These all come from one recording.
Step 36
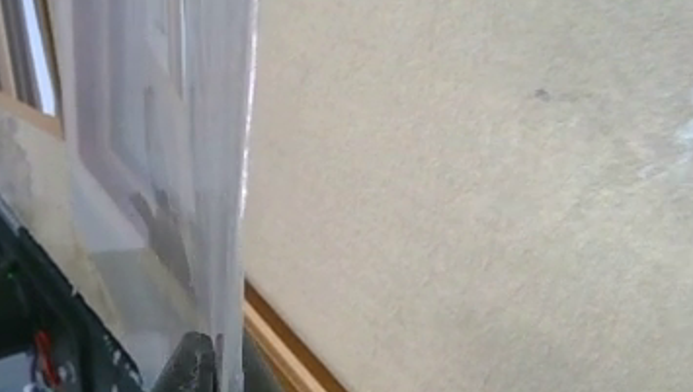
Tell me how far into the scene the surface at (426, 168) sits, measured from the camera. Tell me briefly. The surface at (426, 168) sits about 22.2 cm away.
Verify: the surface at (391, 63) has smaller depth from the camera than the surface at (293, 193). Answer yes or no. Yes
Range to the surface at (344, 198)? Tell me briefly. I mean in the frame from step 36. 25.3 cm or so.
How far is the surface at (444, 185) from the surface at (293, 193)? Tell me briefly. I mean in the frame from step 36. I'd say 7.1 cm.
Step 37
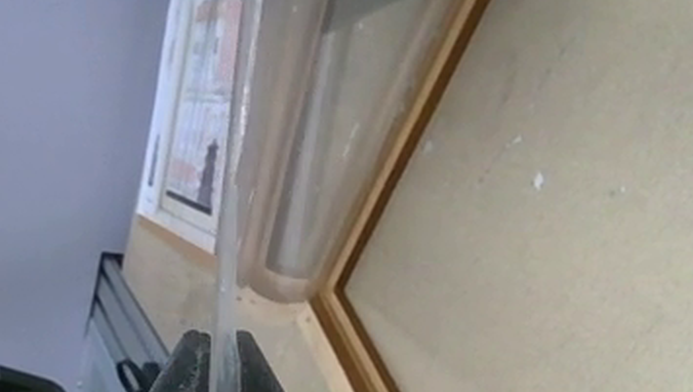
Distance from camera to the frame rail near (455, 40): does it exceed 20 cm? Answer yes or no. Yes
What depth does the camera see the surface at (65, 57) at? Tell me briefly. Approximately 72.8 cm.
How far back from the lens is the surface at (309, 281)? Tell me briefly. 43.7 cm from the camera.
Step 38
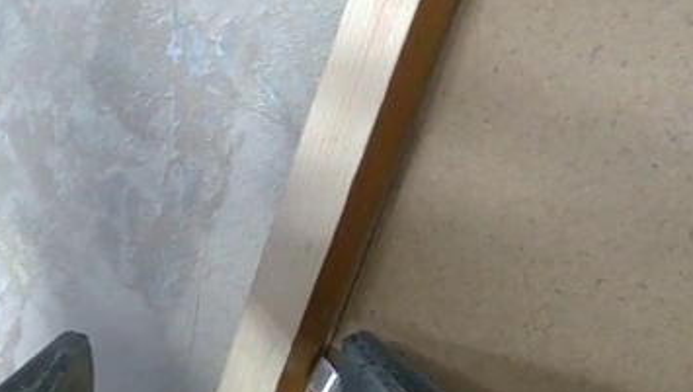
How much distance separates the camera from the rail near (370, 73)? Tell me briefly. 14.4 cm from the camera.
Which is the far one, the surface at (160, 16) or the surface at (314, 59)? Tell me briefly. I'd go with the surface at (160, 16).
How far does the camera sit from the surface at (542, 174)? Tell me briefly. That's 13.4 cm.
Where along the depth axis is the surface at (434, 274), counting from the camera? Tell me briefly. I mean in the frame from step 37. The camera is 36.8 cm from the surface at (434, 274).
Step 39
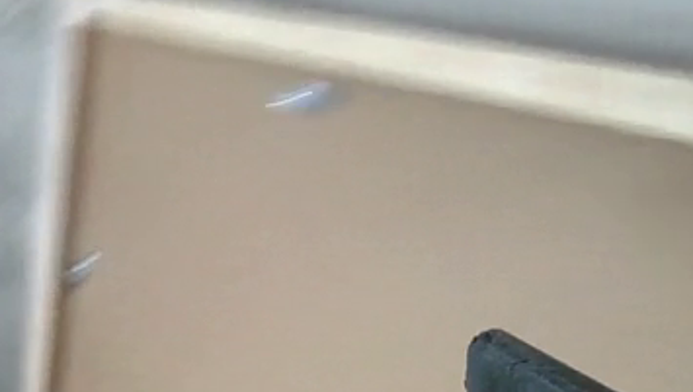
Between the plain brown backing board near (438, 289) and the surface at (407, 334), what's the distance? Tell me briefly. The distance is about 2.0 cm.
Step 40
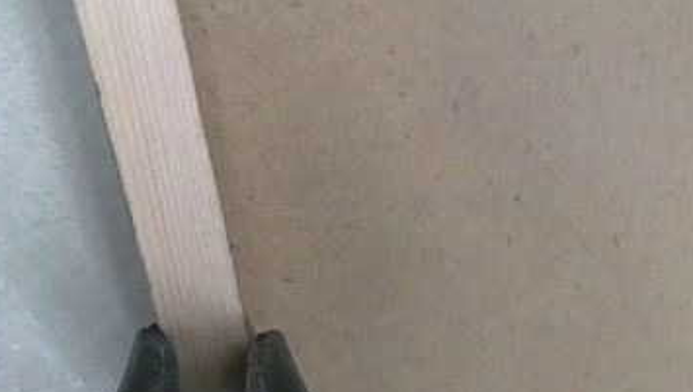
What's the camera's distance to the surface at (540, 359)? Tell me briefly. Depth: 17.3 cm.
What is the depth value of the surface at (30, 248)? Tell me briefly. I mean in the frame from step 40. It's 14.9 cm away.
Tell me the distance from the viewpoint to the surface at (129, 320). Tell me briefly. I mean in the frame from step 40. I'd estimate 15.7 cm.
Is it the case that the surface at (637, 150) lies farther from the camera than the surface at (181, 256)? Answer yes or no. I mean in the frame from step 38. No
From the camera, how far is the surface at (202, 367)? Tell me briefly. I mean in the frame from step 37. It's roughly 11.8 cm from the lens.
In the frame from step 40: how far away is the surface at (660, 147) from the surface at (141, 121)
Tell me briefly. Somewhere around 9.7 cm.
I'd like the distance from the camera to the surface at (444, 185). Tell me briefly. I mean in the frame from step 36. Roughly 21.8 cm from the viewpoint.
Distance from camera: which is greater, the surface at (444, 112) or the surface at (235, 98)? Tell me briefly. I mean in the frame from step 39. The surface at (235, 98), by depth.
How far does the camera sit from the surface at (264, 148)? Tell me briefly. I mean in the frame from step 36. It's 28.3 cm away.
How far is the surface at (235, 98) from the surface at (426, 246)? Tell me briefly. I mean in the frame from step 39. About 10.0 cm, straight-line.
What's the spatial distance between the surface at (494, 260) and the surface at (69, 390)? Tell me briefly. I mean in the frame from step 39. Roughly 24.4 cm.
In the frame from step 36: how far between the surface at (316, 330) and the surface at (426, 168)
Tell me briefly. Roughly 8.6 cm in a straight line.
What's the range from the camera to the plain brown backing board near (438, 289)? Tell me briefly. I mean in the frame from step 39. 27.8 cm.
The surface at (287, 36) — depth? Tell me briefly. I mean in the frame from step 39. The camera is 31.1 cm from the surface at (287, 36).
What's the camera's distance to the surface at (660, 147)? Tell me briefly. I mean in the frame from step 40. 16.7 cm, roughly.
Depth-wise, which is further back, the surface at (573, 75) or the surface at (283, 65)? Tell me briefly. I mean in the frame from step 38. Probably the surface at (283, 65).
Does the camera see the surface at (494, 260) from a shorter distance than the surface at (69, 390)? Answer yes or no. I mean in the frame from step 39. Yes
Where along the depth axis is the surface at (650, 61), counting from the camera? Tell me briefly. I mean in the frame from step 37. Its depth is about 28.9 cm.
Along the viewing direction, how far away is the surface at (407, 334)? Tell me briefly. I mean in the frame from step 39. Close to 28.5 cm.
